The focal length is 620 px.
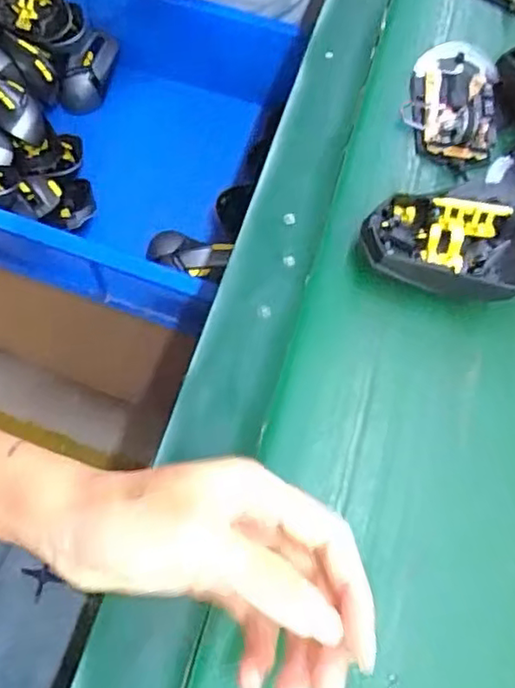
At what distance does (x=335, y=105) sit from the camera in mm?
432

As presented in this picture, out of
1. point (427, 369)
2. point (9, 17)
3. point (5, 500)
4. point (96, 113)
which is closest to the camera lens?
point (5, 500)

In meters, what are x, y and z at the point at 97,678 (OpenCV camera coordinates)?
(-0.074, 0.149, 0.304)

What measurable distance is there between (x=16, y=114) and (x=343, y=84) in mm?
450

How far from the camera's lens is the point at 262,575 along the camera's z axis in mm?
259

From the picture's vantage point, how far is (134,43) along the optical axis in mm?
800

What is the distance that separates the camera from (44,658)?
40.3 centimetres

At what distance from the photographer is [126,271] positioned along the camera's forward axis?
0.602 meters

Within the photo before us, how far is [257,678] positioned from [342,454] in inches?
4.62

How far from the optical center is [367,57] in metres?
0.454

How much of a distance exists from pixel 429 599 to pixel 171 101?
72.8cm

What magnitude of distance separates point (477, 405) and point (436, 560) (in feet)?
0.283

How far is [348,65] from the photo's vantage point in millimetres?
449

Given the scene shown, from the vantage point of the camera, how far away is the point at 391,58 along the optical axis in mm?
454

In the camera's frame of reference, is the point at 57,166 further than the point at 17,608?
Yes

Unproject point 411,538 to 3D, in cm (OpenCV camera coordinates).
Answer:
(7.9, 9.7, 34.6)

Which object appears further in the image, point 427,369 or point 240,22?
point 240,22

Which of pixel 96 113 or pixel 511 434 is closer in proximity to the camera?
pixel 511 434

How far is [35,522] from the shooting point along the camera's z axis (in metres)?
0.274

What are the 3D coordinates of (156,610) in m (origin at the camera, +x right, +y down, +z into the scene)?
(-0.049, 0.123, 0.312)

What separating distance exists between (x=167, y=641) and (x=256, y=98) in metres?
0.709

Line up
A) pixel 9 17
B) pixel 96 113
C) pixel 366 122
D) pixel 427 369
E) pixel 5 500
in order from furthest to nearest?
1. pixel 96 113
2. pixel 9 17
3. pixel 366 122
4. pixel 427 369
5. pixel 5 500

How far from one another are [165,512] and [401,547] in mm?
145
